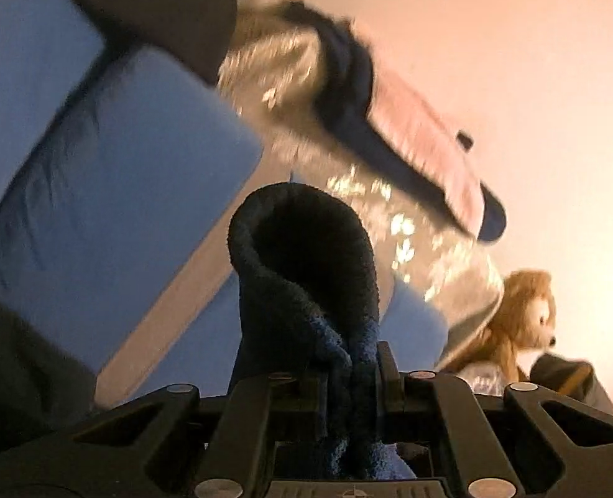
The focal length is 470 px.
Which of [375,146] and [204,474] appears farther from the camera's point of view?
[375,146]

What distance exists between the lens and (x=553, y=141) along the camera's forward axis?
84.4cm

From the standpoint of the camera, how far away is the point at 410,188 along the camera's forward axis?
0.575m

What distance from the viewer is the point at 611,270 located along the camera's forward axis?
110.5 centimetres

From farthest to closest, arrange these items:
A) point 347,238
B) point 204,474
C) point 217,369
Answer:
point 217,369
point 347,238
point 204,474

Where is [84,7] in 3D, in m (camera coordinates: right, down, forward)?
(-0.195, -0.203, 0.323)

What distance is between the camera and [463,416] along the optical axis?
0.257 ft

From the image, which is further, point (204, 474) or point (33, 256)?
point (33, 256)

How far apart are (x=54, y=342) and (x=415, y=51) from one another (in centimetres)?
65.6

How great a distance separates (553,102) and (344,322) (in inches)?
34.66

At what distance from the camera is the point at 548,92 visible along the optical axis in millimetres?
779

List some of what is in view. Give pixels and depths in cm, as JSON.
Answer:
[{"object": "plain wall", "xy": [576, 51], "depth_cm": 73.8}]

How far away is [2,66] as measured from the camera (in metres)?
0.291

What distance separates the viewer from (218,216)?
41.7 centimetres

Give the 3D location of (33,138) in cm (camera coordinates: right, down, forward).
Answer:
(-23.4, -9.2, 33.7)

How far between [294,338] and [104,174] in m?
0.305

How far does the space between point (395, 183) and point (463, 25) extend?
1.136ft

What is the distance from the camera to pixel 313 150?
1.756 feet
